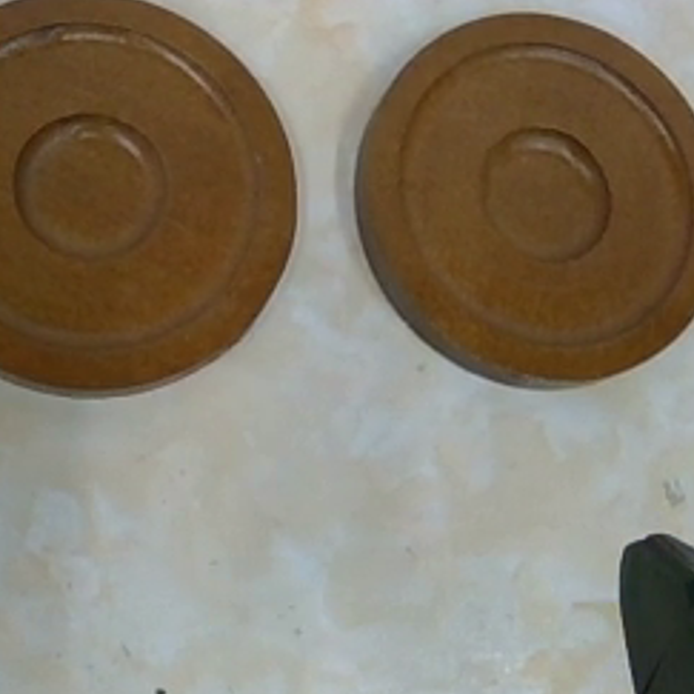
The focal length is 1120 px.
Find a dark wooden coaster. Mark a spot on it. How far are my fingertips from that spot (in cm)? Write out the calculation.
Where the fingertips would meet: pixel (298, 565), depth ≈ 14.9 cm
Dark wooden coaster: pixel (541, 184), depth ≈ 32.1 cm
Ahead = object depth - fingertip depth = 32.1 - 14.9 = 17.2 cm
Right of the fingertips ≈ 7.1 cm
Down from the fingertips ≈ -8.8 cm
Total distance = sqrt(ahead^2 + right^2 + down^2) = sqrt(17.2^2 + 7.1^2 + (-8.8)^2) = 20.6 cm
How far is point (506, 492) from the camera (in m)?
0.313
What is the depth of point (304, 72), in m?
0.320
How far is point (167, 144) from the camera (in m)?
0.301
